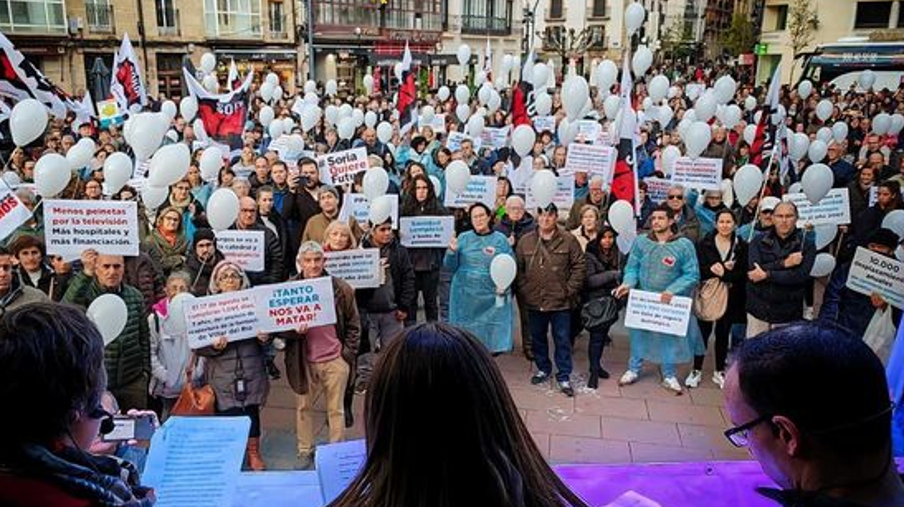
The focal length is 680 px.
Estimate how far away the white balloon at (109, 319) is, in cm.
385.9
